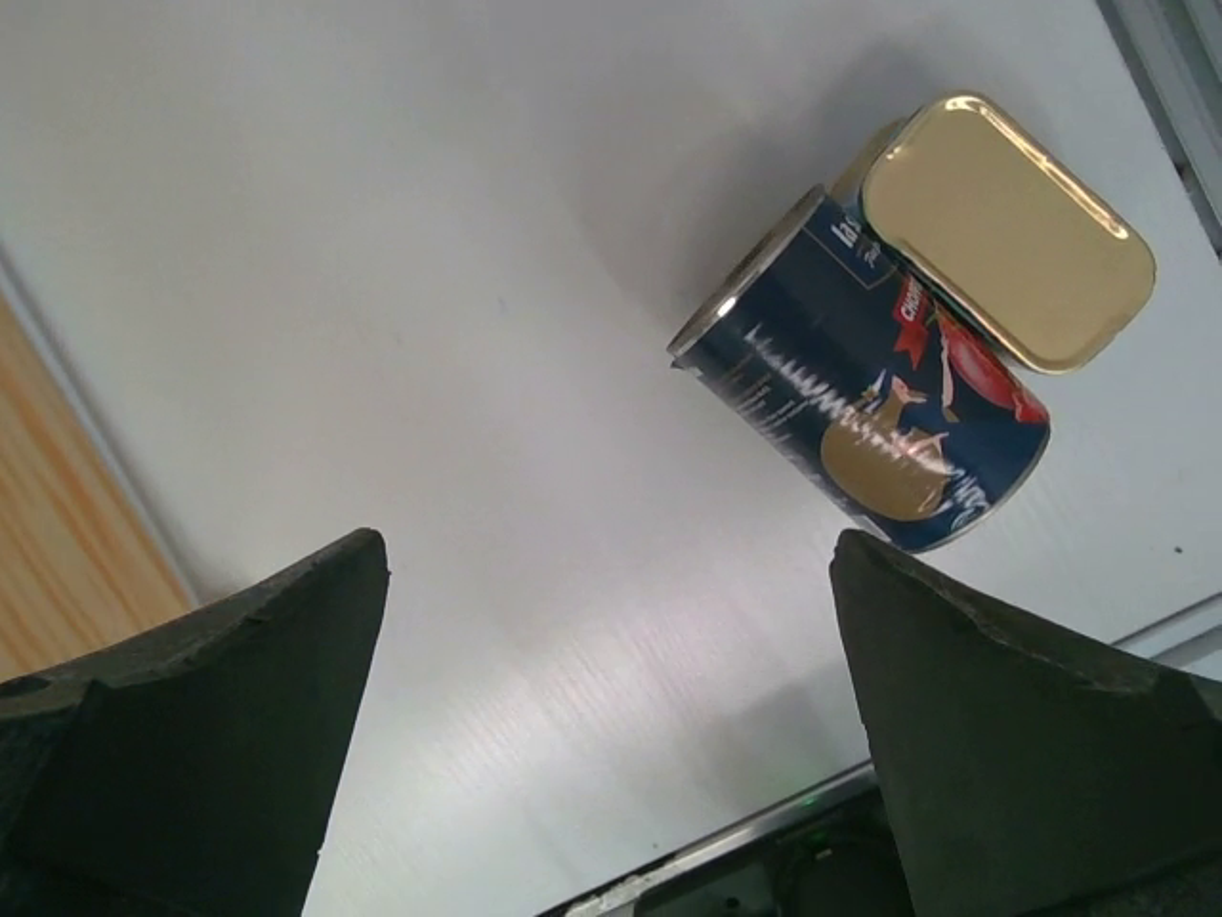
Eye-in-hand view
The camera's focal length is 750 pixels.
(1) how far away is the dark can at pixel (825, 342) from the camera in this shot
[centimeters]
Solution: 22.4 cm.
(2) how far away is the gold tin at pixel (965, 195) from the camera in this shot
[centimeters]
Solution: 23.3 cm.
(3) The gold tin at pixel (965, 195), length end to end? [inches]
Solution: 3.8 in.
